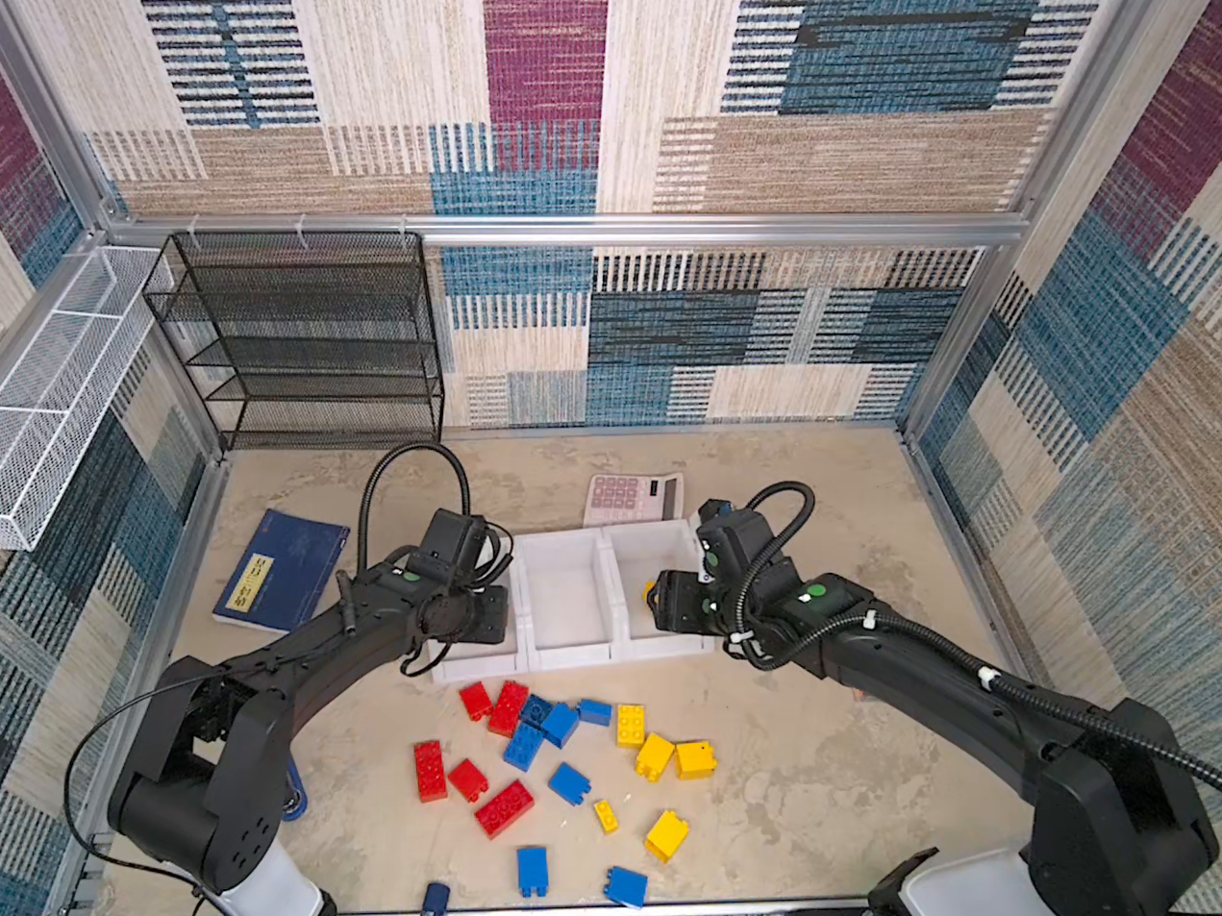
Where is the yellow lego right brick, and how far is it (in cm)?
(695, 760), 85.6 cm
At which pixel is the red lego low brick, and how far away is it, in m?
(513, 800), 0.835 m
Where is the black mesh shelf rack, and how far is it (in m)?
(297, 340), 1.120 m
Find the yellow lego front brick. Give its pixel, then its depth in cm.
(670, 830), 80.7 cm
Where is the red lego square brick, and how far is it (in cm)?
(477, 702), 91.4 cm
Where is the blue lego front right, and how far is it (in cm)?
(623, 885), 79.4 cm
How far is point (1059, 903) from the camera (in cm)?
46.8
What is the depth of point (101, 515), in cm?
95.4
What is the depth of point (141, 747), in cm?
47.3
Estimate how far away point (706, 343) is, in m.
1.143
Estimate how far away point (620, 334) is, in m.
1.126
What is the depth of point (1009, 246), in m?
0.980
